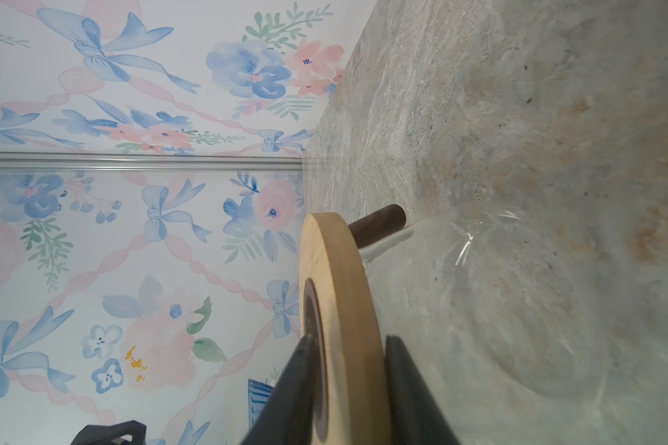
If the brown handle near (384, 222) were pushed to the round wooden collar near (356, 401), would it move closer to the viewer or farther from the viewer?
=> Closer.
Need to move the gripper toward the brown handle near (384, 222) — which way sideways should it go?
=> Right.
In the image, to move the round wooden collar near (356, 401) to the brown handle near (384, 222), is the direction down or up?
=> Up.
